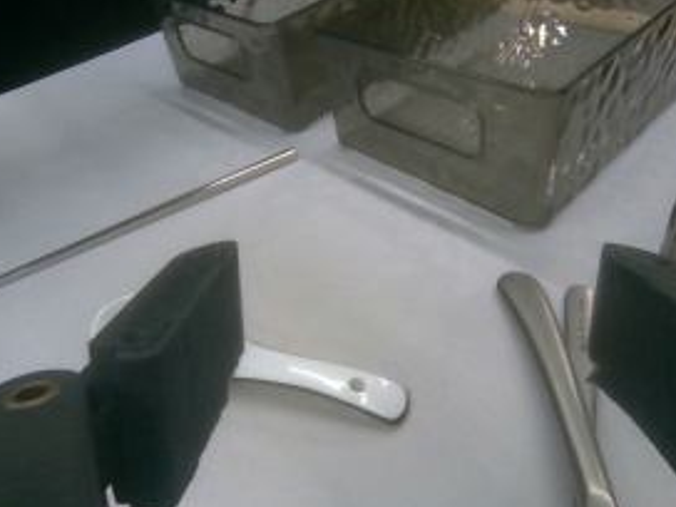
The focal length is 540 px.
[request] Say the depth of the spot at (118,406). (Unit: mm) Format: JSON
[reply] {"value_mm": 68}
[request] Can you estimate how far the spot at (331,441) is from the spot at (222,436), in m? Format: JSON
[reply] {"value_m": 0.043}
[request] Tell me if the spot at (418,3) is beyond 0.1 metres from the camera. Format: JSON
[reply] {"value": true}
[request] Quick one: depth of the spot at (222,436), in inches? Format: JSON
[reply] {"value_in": 8.4}
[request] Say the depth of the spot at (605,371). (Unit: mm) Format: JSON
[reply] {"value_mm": 93}
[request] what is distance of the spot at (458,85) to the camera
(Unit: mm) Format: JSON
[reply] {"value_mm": 245}
